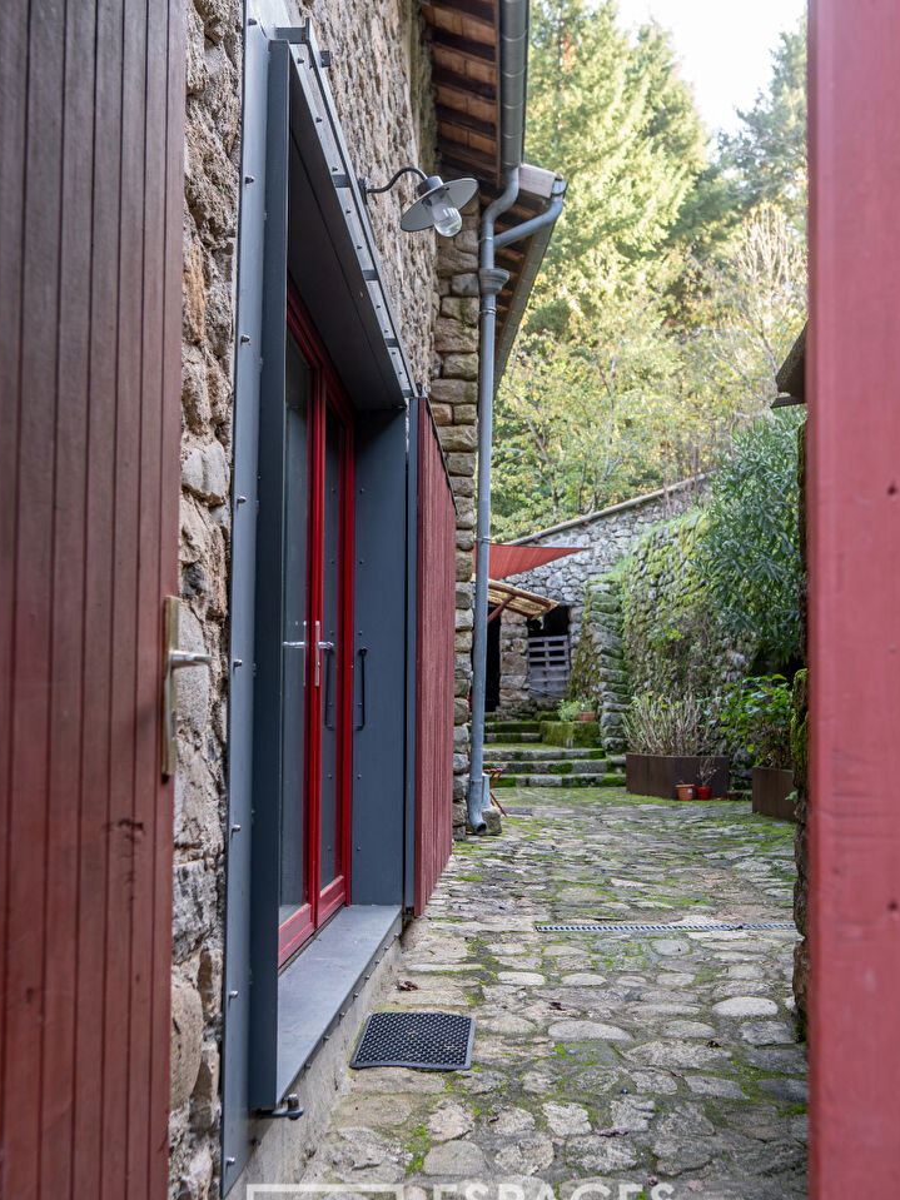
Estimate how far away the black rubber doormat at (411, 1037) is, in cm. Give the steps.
Edge pixels: (358, 1040), (472, 1042)
Physical span ≈ 36.6 cm
Apparent span = √((472 - 358)² + (1042 - 1040)²) = 114 px
Focal length ≈ 1050 px
Depth = focal length · physical span / apparent span = 1050 · 36.6 / 114 = 337.1 cm
